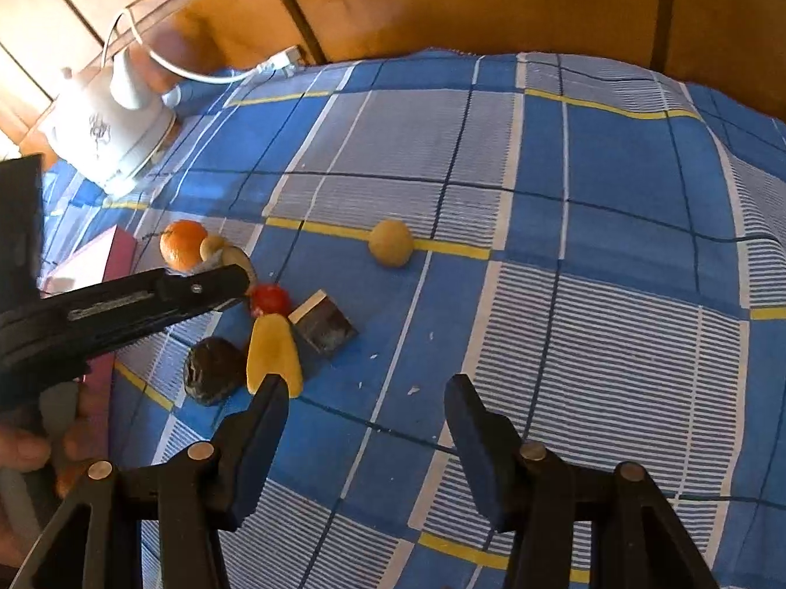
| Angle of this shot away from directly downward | 28 deg |
